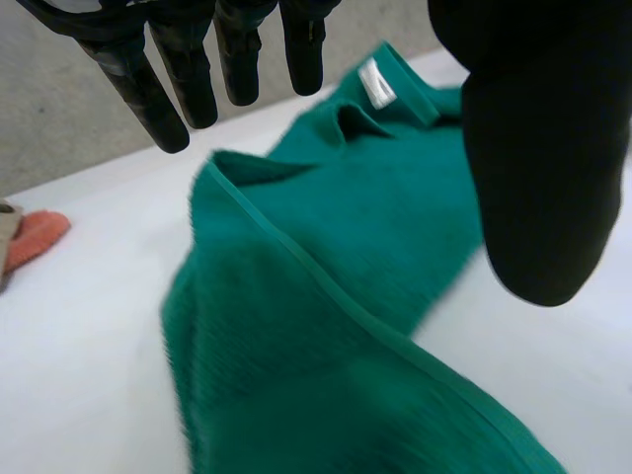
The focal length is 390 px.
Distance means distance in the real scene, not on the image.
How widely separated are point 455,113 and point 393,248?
0.727 feet

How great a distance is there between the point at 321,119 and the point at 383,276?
8.88 inches

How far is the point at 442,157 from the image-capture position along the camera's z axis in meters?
0.33

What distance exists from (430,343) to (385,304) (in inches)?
1.19

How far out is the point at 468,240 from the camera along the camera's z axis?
0.24 metres

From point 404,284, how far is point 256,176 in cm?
17.7

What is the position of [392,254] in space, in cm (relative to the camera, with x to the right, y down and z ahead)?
(4.6, 0.8, 23.4)

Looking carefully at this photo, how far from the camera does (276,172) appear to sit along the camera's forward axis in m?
0.34

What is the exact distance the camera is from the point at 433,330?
7.61 inches

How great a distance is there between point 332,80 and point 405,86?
40.7 cm

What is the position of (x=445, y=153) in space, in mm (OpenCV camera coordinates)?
(112, -75, 335)

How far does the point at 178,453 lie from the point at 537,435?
0.15 m

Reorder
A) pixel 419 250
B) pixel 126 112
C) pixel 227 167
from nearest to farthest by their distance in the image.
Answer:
pixel 419 250, pixel 227 167, pixel 126 112

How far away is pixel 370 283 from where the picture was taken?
21.6cm

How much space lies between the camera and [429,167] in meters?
0.32

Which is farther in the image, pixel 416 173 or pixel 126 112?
pixel 126 112

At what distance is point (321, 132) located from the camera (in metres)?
0.39

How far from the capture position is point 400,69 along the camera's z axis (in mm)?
395

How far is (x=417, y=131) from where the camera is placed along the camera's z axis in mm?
383

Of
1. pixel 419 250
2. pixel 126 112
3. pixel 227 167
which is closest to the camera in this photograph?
pixel 419 250

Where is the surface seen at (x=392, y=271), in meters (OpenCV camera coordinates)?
(0.043, 0.018, 0.223)

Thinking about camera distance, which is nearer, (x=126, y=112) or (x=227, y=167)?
(x=227, y=167)
